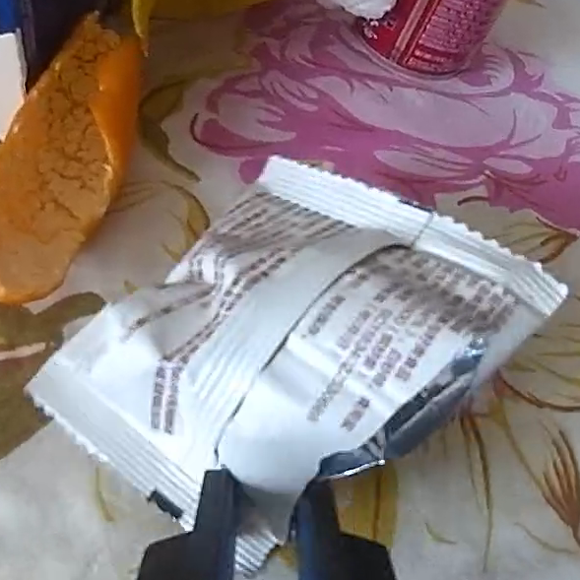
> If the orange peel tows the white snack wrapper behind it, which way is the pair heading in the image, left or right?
Left.
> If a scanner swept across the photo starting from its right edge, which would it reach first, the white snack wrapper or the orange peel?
The white snack wrapper.
